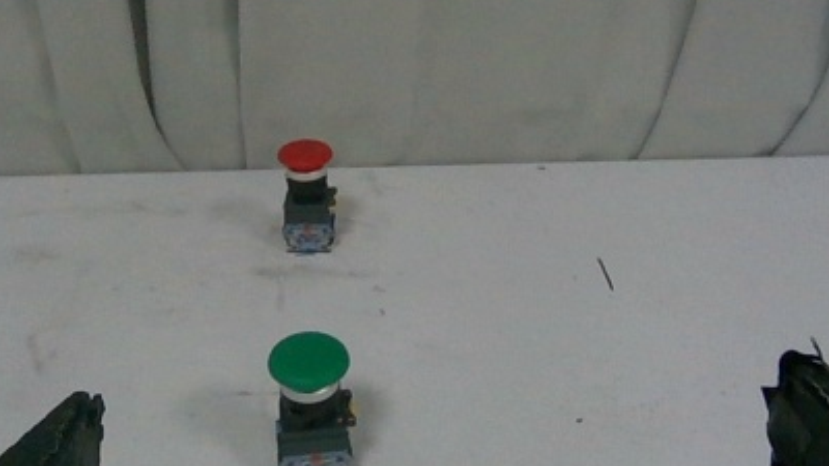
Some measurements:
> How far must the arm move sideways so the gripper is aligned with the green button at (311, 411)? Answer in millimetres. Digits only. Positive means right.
-21
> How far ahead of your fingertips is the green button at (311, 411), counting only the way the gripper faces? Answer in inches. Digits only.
8.2
